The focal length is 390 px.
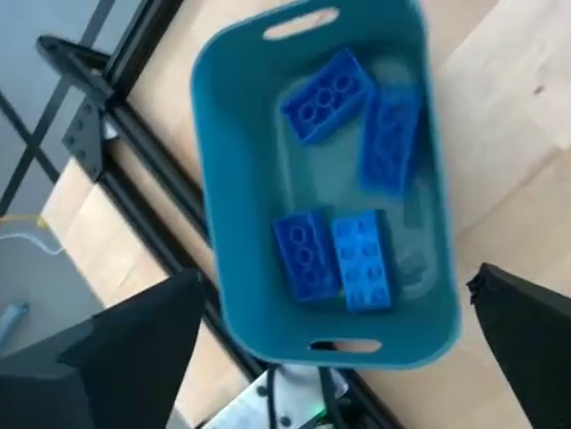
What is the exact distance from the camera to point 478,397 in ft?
0.843

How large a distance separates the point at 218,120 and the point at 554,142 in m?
0.209

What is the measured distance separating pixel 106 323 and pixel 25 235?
7.181 ft

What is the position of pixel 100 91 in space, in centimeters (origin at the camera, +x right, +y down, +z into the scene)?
(-16.3, -10.9, 35.1)

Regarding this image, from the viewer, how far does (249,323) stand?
25.8 cm

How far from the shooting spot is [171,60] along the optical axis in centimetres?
34.5

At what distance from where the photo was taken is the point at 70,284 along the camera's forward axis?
1799 mm

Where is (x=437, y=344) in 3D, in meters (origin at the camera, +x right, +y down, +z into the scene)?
(0.078, 0.067, 0.192)

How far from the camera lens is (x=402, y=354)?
0.203 metres

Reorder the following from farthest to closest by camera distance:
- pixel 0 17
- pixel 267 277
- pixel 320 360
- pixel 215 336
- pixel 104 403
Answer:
pixel 0 17 → pixel 215 336 → pixel 267 277 → pixel 320 360 → pixel 104 403

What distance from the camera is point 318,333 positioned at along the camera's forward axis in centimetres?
25.8

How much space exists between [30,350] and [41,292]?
7.174 ft

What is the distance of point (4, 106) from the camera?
184.7cm

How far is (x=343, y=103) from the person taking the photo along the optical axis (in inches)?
10.39

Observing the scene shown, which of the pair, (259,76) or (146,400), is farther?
(259,76)

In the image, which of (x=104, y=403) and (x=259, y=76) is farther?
(x=259, y=76)

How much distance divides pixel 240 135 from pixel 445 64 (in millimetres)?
143
